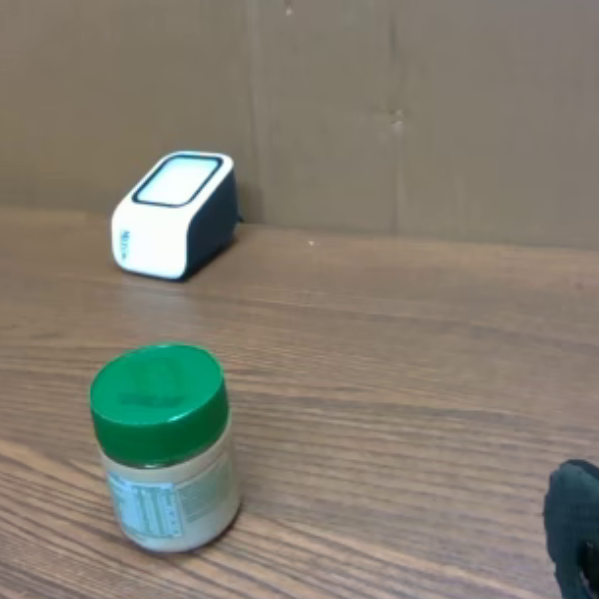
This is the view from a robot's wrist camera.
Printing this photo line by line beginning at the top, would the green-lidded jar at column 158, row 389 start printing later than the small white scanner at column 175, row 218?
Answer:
yes
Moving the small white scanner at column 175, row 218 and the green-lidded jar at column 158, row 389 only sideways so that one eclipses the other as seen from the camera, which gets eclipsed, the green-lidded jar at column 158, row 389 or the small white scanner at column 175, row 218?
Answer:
the small white scanner
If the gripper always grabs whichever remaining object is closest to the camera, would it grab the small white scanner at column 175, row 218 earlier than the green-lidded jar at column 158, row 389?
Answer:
no
